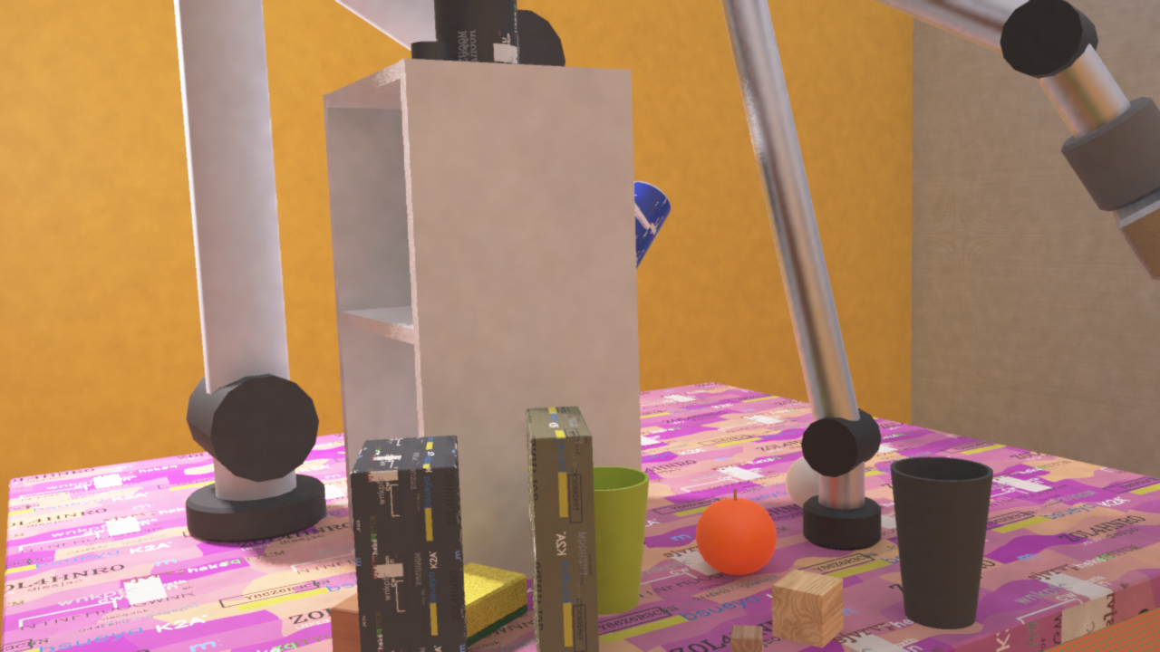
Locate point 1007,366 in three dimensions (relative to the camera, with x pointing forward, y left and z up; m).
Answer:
(4.562, -1.973, -0.186)

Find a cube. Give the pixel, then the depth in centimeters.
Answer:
(807, 608), 69.9 centimeters

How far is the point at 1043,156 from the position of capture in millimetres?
4320

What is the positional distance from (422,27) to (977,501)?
713 millimetres

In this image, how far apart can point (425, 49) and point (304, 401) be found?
384 mm

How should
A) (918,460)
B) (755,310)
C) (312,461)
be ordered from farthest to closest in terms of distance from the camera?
1. (755,310)
2. (312,461)
3. (918,460)

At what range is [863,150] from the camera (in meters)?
4.721

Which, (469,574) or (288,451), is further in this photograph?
(288,451)

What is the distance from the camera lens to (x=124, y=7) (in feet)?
9.797

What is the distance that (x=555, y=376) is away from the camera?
844 millimetres

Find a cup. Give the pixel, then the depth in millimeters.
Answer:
(941, 537), 705 millimeters

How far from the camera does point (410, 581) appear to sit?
1.908 feet

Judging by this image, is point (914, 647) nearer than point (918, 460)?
Yes

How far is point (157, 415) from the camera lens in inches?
123.03

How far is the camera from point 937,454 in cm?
122.1

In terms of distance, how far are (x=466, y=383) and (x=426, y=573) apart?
0.243 metres

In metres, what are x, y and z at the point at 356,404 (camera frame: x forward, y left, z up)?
(0.987, 0.223, -0.078)

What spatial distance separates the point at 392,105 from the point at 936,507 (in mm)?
605

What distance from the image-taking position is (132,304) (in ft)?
10.046
